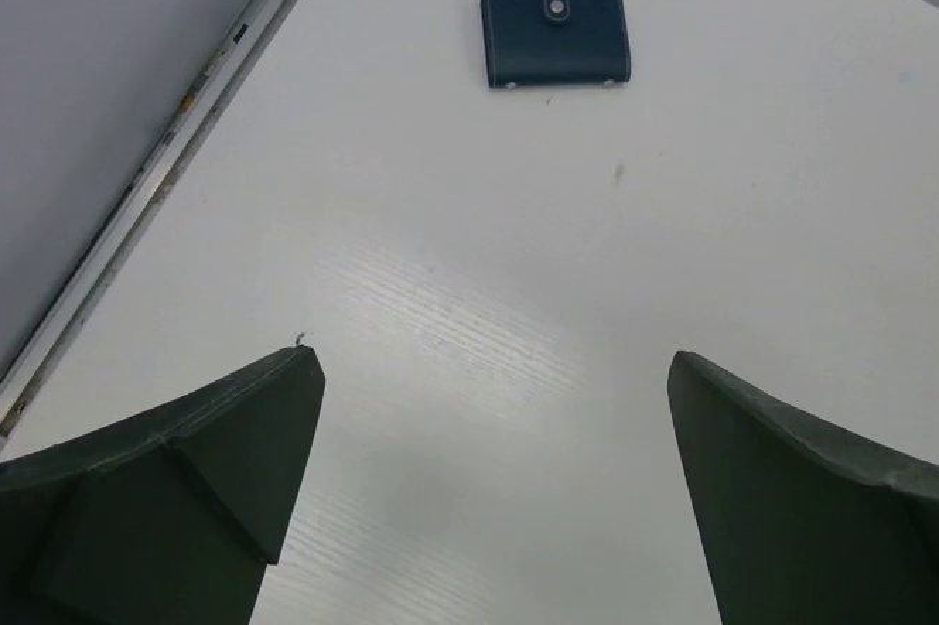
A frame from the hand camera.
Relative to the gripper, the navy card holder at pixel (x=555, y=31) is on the right.
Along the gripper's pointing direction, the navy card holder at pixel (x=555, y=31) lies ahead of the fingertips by 34.8 cm.
